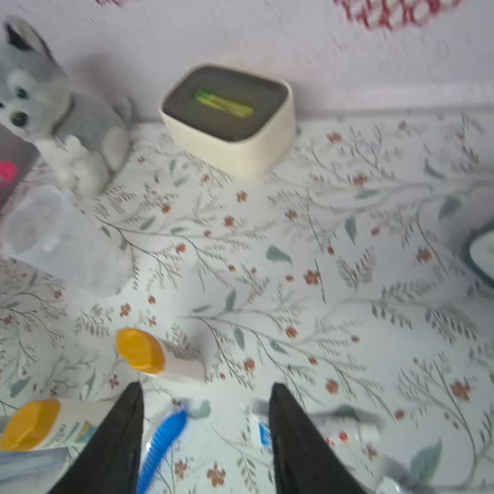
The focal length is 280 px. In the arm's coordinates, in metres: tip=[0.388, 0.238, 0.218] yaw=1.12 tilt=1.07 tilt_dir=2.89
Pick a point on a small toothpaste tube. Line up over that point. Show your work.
Small toothpaste tube: at (147, 353)
Where the gripper would land: (282, 421)
Offset right in the picture ≈ -0.076 m
Offset up in the picture ≈ 0.036 m
Picture right, in the arm's axes = (cos(yaw), sin(yaw)) = (cos(1.12), sin(1.12)) = (0.436, 0.900)
Picture up, in the arm's axes = (-sin(yaw), cos(yaw)) = (-0.900, 0.436)
Move = offset right × picture right + offset up × picture up = -0.076 × (0.436, 0.900) + 0.036 × (-0.900, 0.436) = (-0.066, -0.053) m
Goal = tip + move = (0.388, 0.238) + (-0.066, -0.053) = (0.322, 0.185) m
Length of the move = √((-0.066)² + (-0.053)²) = 0.085 m
Lined up to begin with (within 0.02 m)? 0.085 ≥ 0.02, so no
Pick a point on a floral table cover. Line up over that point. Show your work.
Floral table cover: at (301, 277)
Where the gripper would land: (282, 421)
Offset right in the picture ≈ 0.039 m
Offset up in the picture ≈ 0.129 m
Picture right, in the arm's axes = (cos(yaw), sin(yaw)) = (cos(1.12), sin(1.12)) = (0.436, 0.900)
Picture up, in the arm's axes = (-sin(yaw), cos(yaw)) = (-0.900, 0.436)
Move = offset right × picture right + offset up × picture up = 0.039 × (0.436, 0.900) + 0.129 × (-0.900, 0.436) = (-0.099, 0.091) m
Goal = tip + move = (0.388, 0.238) + (-0.099, 0.091) = (0.289, 0.329) m
Length of the move = √((-0.099)² + 0.091²) = 0.134 m
Lined up to begin with (within 0.02 m)? 0.134 ≥ 0.02, so no
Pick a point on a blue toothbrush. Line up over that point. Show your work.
Blue toothbrush: at (169, 431)
Where the gripper would land: (282, 421)
Offset right in the picture ≈ -0.107 m
Offset up in the picture ≈ -0.008 m
Picture right, in the arm's axes = (cos(yaw), sin(yaw)) = (cos(1.12), sin(1.12)) = (0.436, 0.900)
Picture up, in the arm's axes = (-sin(yaw), cos(yaw)) = (-0.900, 0.436)
Move = offset right × picture right + offset up × picture up = -0.107 × (0.436, 0.900) + (-0.008) × (-0.900, 0.436) = (-0.039, -0.100) m
Goal = tip + move = (0.388, 0.238) + (-0.039, -0.100) = (0.349, 0.138) m
Length of the move = √((-0.039)² + (-0.100)²) = 0.107 m
Lined up to begin with (within 0.02 m)? 0.107 ≥ 0.02, so no
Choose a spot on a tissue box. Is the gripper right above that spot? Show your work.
Tissue box: at (227, 110)
Where the gripper would land: (282, 421)
Offset right in the picture ≈ -0.018 m
Offset up in the picture ≈ 0.338 m
Picture right, in the arm's axes = (cos(yaw), sin(yaw)) = (cos(1.12), sin(1.12)) = (0.436, 0.900)
Picture up, in the arm's axes = (-sin(yaw), cos(yaw)) = (-0.900, 0.436)
Move = offset right × picture right + offset up × picture up = -0.018 × (0.436, 0.900) + 0.338 × (-0.900, 0.436) = (-0.312, 0.131) m
Goal = tip + move = (0.388, 0.238) + (-0.312, 0.131) = (0.076, 0.369) m
Length of the move = √((-0.312)² + 0.131²) = 0.338 m
Lined up (within 0.02 m)? 0.338 ≥ 0.02, so no
